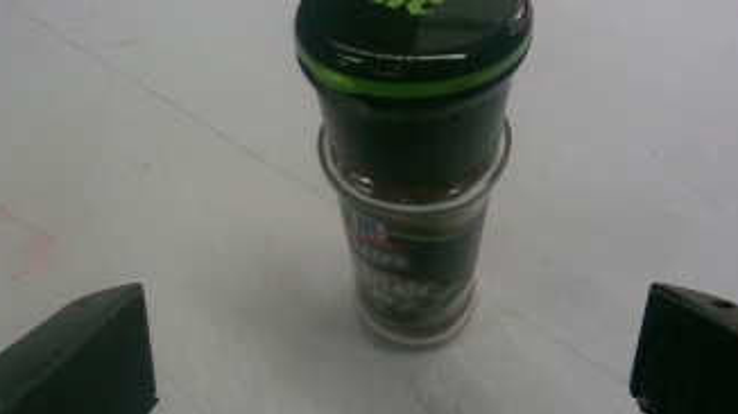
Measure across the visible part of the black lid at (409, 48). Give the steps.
Real size ≈ 3.7 cm
Edges: (297, 48), (526, 48)
Size in the image = 526 - 297 = 229 px
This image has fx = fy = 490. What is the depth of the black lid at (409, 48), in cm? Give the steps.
Depth = focal length · real size / size in the image = 490 · 3.7 / 229 = 7.9 cm
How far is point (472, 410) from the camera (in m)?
0.152
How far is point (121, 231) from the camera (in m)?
0.208
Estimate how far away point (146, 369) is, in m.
0.088
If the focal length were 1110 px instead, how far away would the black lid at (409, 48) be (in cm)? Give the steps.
Depth = focal length · real size / size in the image = 1110 · 3.7 / 229 = 17.9 cm
